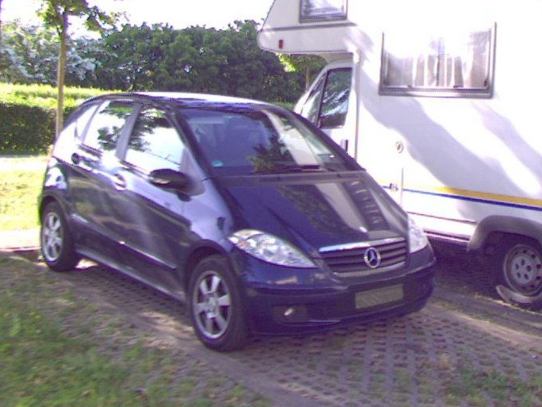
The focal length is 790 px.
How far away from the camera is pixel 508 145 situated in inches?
250

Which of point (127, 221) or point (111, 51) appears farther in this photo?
point (111, 51)

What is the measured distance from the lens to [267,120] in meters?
7.13

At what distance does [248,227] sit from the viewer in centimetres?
508

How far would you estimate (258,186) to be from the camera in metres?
5.32

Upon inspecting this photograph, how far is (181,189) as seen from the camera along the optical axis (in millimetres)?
5591

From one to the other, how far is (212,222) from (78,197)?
208 cm

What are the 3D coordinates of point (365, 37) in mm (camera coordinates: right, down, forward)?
(925, -1553, 7523)

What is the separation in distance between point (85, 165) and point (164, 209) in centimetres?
122

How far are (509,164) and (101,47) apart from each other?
43722 mm

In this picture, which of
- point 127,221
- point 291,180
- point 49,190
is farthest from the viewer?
point 49,190

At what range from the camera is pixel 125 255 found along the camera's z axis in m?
6.42

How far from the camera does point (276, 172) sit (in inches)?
218

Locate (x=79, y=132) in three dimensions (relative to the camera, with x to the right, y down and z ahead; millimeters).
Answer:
(-1667, -615, 7087)

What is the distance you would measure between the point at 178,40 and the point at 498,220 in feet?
146

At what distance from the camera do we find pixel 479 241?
6.56 m

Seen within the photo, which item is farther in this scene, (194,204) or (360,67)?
(360,67)

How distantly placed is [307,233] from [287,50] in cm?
387

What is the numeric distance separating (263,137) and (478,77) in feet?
6.46

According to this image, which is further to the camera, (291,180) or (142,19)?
(142,19)

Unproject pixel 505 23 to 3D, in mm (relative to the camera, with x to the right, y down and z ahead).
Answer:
(1936, -1424, 6245)

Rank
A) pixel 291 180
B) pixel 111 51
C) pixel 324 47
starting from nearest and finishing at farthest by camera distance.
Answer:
pixel 291 180
pixel 324 47
pixel 111 51

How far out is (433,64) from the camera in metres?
7.00
